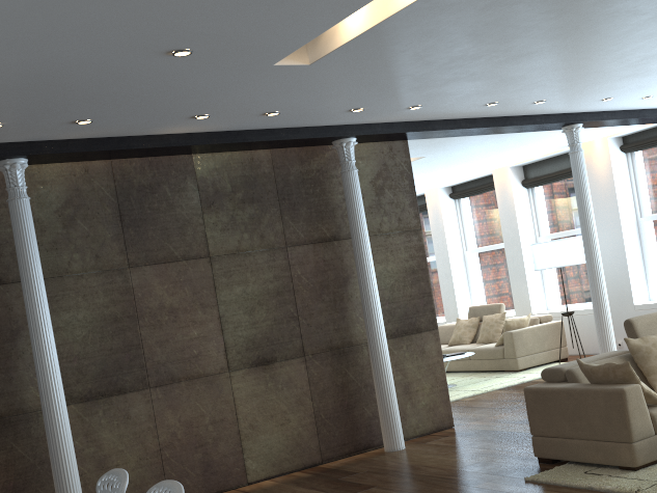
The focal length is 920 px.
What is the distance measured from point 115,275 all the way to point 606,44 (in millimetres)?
4209

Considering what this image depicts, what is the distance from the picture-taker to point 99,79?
18.2 feet

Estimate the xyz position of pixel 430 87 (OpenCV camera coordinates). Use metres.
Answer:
(0.80, -1.24, 7.30)

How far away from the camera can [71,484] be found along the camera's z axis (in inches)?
270

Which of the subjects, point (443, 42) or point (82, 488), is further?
point (82, 488)

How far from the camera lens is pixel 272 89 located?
6.51 metres

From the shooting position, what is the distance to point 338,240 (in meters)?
8.66

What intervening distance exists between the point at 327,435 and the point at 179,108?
336 centimetres

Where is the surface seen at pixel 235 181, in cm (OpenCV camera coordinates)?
(-82, -57, 820)

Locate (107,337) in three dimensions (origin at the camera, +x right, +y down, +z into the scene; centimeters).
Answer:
(-178, 74, 745)

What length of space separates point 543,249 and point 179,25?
832 cm

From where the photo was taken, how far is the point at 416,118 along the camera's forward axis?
8.63m

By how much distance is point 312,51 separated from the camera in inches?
234

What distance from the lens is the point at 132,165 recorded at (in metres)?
7.75

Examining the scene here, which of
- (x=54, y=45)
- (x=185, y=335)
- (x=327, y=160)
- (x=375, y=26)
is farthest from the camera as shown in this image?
(x=327, y=160)

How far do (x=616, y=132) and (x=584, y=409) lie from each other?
6661mm

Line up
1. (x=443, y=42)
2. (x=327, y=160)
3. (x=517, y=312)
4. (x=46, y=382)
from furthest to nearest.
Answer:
(x=517, y=312), (x=327, y=160), (x=46, y=382), (x=443, y=42)

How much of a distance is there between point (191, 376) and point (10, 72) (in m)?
3.39

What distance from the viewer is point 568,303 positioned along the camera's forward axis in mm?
14026

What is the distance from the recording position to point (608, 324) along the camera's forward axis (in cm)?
987

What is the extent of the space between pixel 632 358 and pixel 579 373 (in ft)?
1.91

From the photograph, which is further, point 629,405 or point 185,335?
point 185,335

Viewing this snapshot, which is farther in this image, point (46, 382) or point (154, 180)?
point (154, 180)
